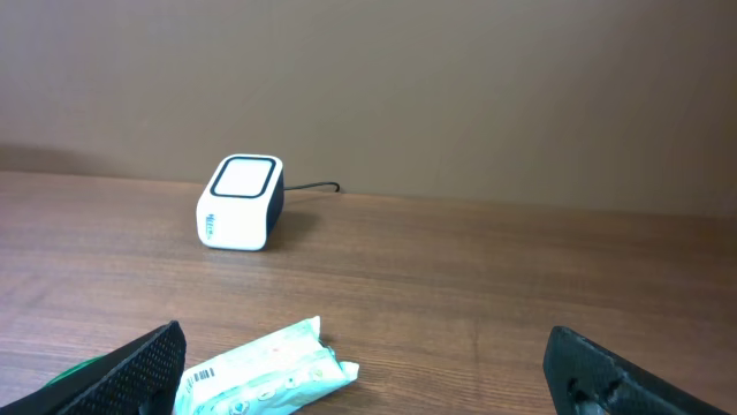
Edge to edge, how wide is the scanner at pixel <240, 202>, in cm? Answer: 10.2 cm
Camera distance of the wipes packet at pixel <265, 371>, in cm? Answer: 26.6 cm
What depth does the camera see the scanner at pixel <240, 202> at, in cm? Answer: 45.3 cm
